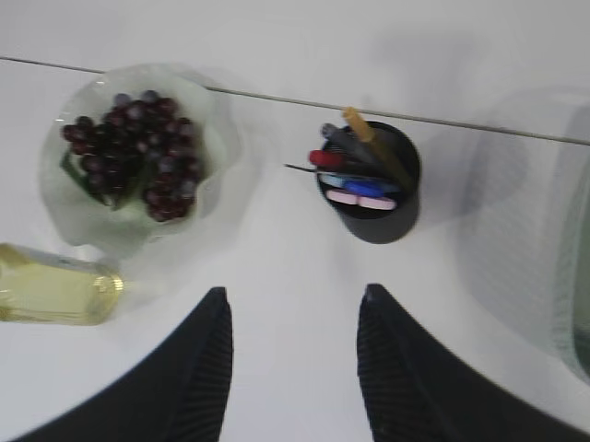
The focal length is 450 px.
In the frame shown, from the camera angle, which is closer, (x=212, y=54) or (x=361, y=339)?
(x=361, y=339)

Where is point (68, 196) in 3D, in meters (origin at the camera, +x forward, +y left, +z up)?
(0.494, 0.248, 0.008)

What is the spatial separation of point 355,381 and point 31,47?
61.7cm

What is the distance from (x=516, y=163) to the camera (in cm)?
42.7

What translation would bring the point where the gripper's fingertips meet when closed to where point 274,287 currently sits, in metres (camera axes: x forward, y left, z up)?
(0.336, 0.022, -0.059)

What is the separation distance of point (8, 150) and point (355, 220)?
49.9 cm

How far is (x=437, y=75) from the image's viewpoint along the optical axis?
472mm

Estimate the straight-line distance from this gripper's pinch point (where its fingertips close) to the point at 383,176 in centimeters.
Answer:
24.8

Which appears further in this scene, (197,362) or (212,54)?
(212,54)

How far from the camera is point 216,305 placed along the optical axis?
0.103 metres

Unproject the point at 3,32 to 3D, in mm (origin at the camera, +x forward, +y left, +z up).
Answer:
(666, 430, 252)

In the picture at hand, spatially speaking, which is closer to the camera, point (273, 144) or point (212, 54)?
point (273, 144)

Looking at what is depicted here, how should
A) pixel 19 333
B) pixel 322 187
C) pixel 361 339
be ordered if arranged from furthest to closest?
1. pixel 19 333
2. pixel 322 187
3. pixel 361 339

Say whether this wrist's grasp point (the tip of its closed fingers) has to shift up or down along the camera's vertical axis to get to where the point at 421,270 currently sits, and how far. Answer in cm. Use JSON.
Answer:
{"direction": "down", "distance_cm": 3.7}

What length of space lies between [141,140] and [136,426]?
18.31 inches

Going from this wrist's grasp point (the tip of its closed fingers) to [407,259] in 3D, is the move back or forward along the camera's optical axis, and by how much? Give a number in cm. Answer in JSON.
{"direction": "forward", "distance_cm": 30.9}

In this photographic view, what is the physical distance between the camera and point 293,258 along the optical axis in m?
0.461

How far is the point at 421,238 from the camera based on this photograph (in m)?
0.432

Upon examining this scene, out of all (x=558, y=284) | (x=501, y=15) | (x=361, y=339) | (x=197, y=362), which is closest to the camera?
(x=197, y=362)

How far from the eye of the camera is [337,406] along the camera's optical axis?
0.412m

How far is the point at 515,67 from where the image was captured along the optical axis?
1.484 feet

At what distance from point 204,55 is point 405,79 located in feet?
0.807

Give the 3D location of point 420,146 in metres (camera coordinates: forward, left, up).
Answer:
(0.456, -0.125, 0.058)

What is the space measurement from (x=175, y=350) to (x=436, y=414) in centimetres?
4.7

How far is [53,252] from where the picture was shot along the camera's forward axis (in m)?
0.542

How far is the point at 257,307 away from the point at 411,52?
31.3 centimetres

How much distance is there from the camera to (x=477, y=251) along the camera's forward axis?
41.6cm
